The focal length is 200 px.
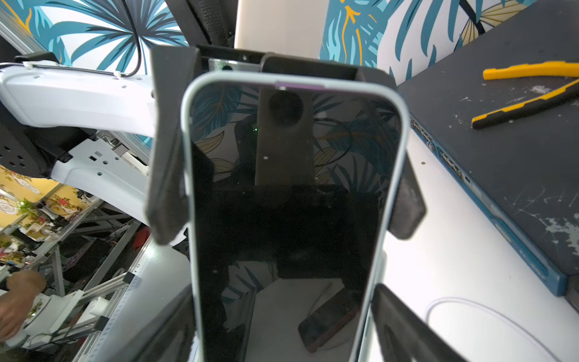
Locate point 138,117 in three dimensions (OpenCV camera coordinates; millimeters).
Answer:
(-151, -59, 210)

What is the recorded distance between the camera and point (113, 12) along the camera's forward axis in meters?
0.450

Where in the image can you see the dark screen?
[281, 203]

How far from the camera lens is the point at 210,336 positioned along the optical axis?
0.087 metres

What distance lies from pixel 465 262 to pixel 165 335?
1.050 ft

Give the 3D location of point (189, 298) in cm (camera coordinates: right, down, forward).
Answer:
(-3.7, 4.4, 7.9)

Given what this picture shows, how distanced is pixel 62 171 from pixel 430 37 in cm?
71.6

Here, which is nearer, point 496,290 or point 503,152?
point 496,290

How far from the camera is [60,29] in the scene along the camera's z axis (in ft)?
1.534

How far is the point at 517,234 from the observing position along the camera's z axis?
0.214 m

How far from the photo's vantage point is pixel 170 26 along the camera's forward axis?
1.516 feet

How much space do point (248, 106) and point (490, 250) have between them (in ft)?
1.075

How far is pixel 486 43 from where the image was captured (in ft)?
1.339

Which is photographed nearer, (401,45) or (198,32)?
(198,32)

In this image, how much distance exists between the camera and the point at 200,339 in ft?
0.273

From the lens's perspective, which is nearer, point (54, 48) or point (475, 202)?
point (475, 202)

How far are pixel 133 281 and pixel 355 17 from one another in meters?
0.948

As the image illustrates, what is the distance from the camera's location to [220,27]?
153 mm
